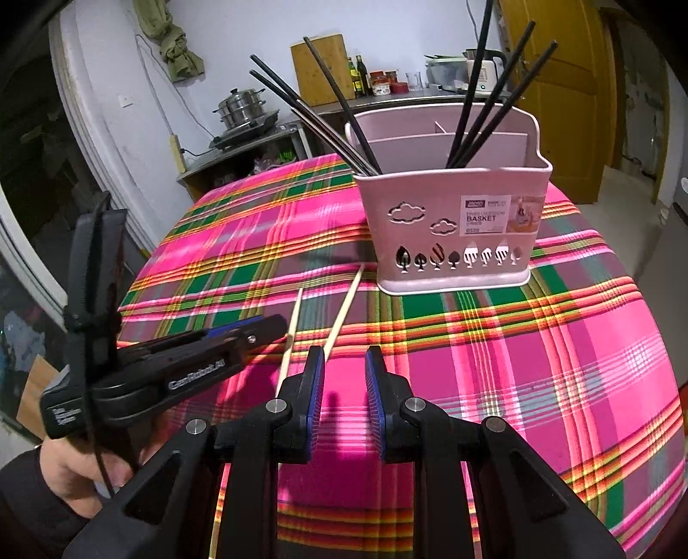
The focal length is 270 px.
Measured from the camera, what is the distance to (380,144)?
0.180m

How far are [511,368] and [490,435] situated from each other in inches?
4.89

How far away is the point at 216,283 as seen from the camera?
31.7 centimetres

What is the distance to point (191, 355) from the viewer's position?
0.349 feet

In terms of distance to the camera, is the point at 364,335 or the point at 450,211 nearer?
the point at 450,211

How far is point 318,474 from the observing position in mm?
143

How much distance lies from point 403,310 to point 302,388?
14.4cm

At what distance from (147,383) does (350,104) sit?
53.56 inches

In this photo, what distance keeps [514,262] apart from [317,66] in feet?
5.166

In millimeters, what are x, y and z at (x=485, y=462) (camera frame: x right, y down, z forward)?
(41, 50, 56)

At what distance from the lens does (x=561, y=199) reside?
10.08 inches

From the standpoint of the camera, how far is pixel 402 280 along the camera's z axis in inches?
8.86

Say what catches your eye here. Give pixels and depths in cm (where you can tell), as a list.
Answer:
- pink utensil basket (452, 215): 16.9 cm
- yellow door (559, 86)

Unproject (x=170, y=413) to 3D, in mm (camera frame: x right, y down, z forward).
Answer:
(-169, 122, 198)

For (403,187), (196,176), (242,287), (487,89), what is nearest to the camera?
(403,187)

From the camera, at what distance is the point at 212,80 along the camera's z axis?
3.749ft

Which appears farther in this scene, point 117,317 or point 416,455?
point 117,317

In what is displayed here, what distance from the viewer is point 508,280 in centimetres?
20.1
